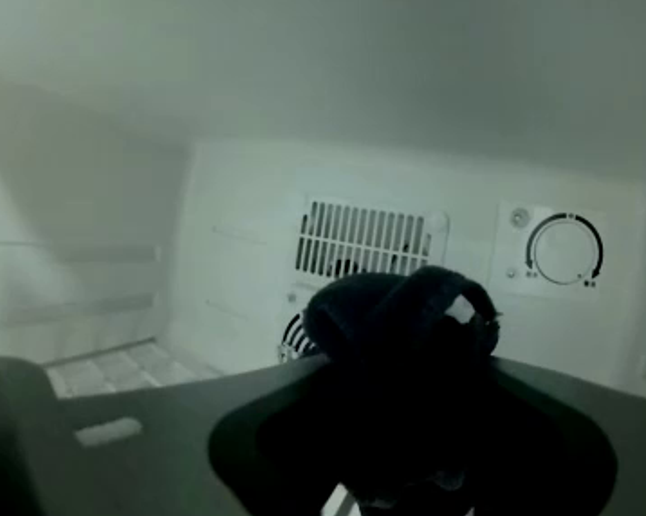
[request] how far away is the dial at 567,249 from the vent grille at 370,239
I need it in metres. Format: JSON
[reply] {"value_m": 0.115}
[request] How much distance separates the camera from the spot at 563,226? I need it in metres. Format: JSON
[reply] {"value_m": 0.106}
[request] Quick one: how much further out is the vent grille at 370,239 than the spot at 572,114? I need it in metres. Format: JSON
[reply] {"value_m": 0.104}
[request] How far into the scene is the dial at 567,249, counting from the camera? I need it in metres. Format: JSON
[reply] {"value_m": 0.106}
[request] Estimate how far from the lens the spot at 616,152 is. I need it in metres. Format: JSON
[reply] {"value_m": 0.066}
